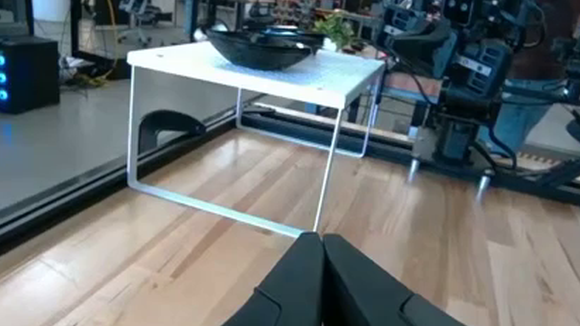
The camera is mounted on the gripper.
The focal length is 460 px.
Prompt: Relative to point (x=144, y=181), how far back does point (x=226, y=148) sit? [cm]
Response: About 14.3 cm

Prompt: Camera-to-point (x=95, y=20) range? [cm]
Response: About 418.7 cm

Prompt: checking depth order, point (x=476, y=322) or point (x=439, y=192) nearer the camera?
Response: Point (x=476, y=322)

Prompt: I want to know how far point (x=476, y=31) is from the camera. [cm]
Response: About 56.1 cm

